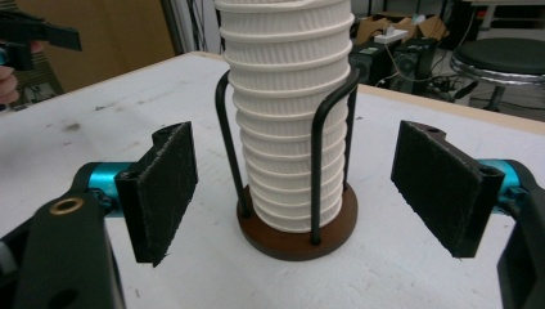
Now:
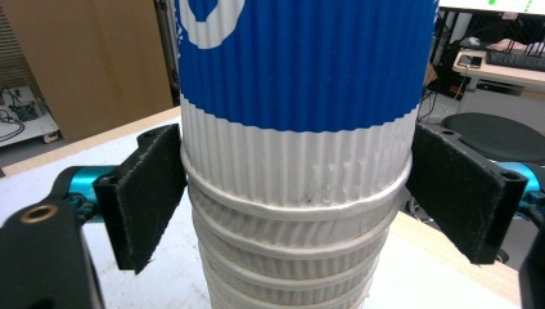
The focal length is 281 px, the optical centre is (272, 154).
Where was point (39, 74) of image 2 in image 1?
[55, 62]
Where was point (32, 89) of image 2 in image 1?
[51, 84]
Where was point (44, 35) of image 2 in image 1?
[55, 23]
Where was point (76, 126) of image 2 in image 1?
hidden
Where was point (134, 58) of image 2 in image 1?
[142, 42]
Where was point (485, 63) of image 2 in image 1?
out of view
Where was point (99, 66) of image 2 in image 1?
[110, 51]
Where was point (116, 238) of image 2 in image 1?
on the gripper
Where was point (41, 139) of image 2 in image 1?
hidden
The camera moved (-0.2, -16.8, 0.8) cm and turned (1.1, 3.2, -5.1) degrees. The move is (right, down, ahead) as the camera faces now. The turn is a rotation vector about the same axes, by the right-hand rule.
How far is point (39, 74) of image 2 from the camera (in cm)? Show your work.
Match in image 1: (55, 62)
Lens distortion: small
Without the rotation = (55, 62) rotated by (-1.1, -3.2, 5.1) degrees = (40, 44)
Disparity in y = 44 − 74 = -30 px
Pixels from centre = 44 − 154 = -110 px
Depth = (focal length × move down − pixels from centre × move ahead) ÷ disparity = (281 × (-16.8) − (-110) × 0.8) ÷ (-30) = (-4720.8 − (-88)) ÷ (-30) = -4632.8 ÷ (-30) = 154.4 cm
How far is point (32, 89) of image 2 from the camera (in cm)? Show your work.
Match in image 1: (51, 84)
Lens distortion: small
Without the rotation = (51, 84) rotated by (-1.1, -3.2, 5.1) degrees = (33, 66)
Disparity in y = 66 − 89 = -23 px
Pixels from centre = 66 − 154 = -88 px
Depth = (focal length × move down − pixels from centre × move ahead) ÷ disparity = (281 × (-16.8) − (-88) × 0.8) ÷ (-23) = (-4720.8 − (-70.4)) ÷ (-23) = -4650.4 ÷ (-23) = 202.2 cm
